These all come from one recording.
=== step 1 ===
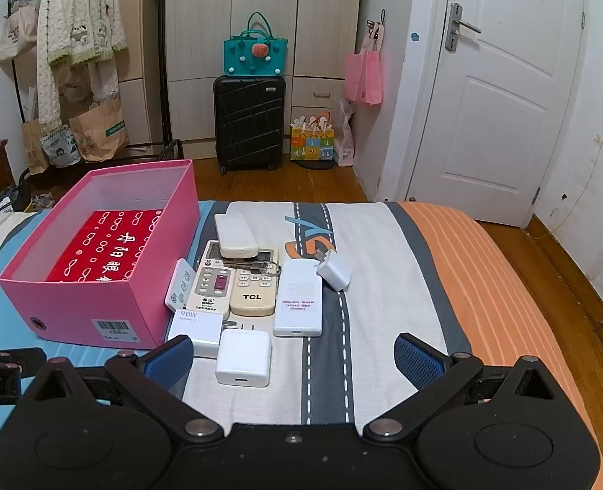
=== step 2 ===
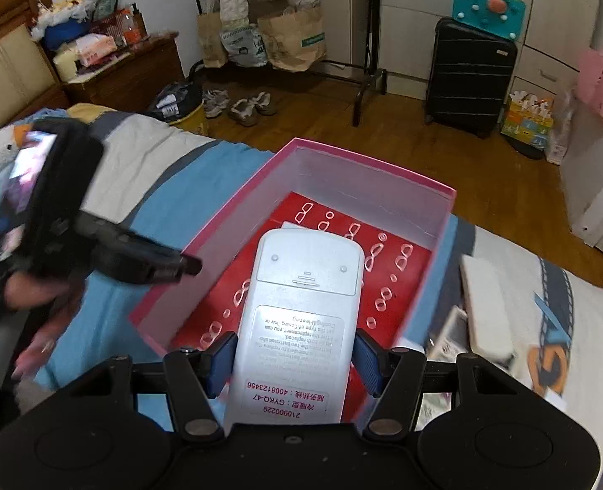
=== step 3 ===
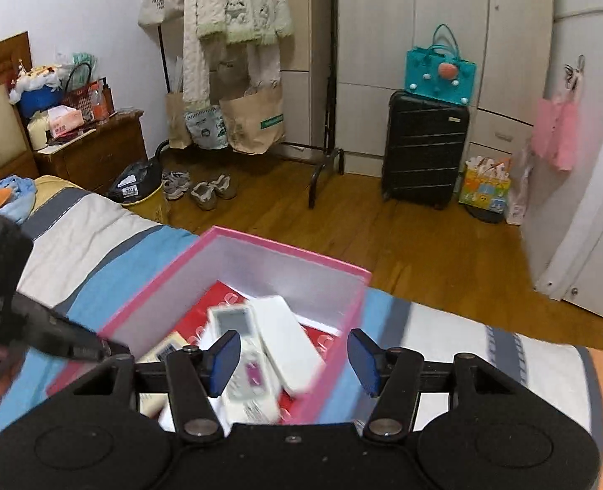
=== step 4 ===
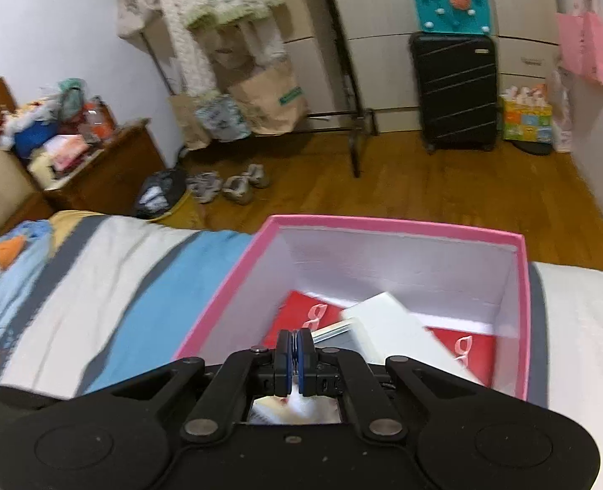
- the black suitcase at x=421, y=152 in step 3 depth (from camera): 1.288m
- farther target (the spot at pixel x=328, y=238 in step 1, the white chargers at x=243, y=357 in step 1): the spot at pixel x=328, y=238 in step 1
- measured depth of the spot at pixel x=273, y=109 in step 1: 1.494m
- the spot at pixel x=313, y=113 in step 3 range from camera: 1.629m
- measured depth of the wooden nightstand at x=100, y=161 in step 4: 0.881m
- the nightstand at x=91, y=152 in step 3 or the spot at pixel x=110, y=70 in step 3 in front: the nightstand at x=91, y=152 in step 3
